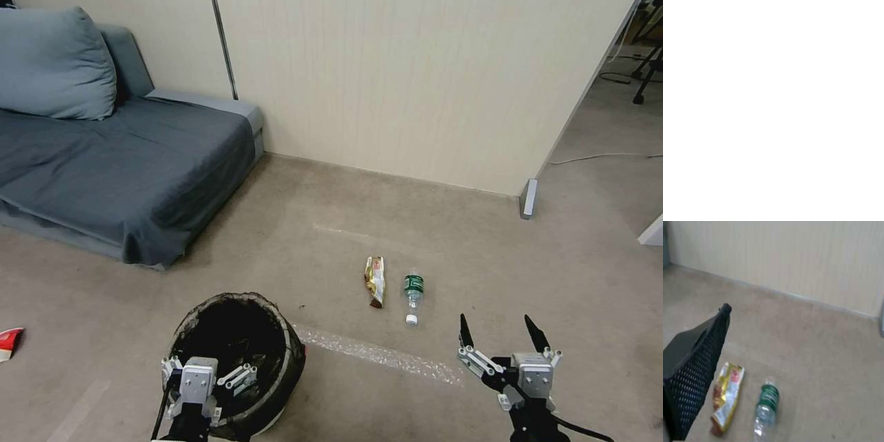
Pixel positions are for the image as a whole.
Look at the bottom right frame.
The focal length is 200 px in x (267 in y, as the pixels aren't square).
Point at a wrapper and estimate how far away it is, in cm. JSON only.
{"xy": [727, 396], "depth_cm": 57.9}
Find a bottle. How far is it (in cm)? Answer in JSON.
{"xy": [766, 406], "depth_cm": 52.1}
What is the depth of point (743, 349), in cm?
75.6
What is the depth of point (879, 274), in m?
0.997
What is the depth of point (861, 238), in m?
0.954
